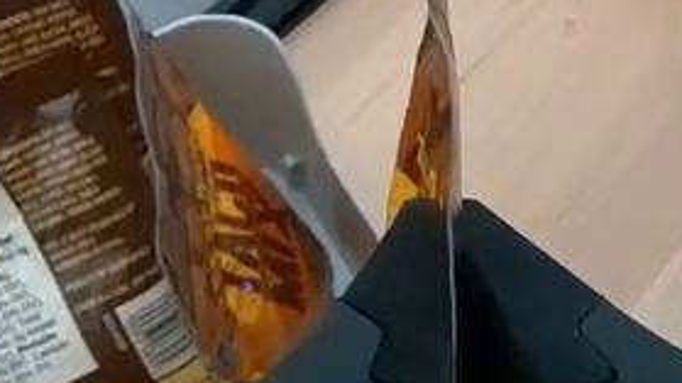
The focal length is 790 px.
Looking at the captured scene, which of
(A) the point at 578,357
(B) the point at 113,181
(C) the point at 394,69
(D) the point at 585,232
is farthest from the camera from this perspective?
(C) the point at 394,69

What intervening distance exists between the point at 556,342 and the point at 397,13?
250 millimetres

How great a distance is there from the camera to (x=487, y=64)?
293 millimetres

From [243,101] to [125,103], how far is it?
0.037 m

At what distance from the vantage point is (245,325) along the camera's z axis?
18.4cm

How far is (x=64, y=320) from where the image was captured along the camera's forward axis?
210 millimetres

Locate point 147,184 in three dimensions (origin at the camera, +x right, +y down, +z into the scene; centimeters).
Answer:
(-5.0, -0.2, 20.8)

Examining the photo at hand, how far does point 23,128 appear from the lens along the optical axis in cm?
19.6

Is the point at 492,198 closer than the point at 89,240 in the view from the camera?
No

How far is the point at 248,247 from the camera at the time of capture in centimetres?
19.4

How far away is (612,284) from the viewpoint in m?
0.259

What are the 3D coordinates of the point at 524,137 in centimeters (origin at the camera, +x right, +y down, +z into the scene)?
(6.6, -1.9, 28.1)

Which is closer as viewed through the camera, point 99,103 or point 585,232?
point 99,103

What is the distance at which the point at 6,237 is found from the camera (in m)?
0.204

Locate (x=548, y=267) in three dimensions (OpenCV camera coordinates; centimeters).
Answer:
(2.2, 0.8, 8.4)

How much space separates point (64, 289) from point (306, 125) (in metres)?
0.076

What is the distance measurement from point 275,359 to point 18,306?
0.228 ft

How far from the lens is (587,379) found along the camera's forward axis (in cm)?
6.2

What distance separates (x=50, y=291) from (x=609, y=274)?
17.1 cm

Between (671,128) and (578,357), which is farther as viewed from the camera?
(671,128)

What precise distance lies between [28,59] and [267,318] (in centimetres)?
8.4

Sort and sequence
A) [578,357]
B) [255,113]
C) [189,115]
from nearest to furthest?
[578,357]
[189,115]
[255,113]

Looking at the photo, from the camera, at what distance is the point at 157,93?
6.81 inches
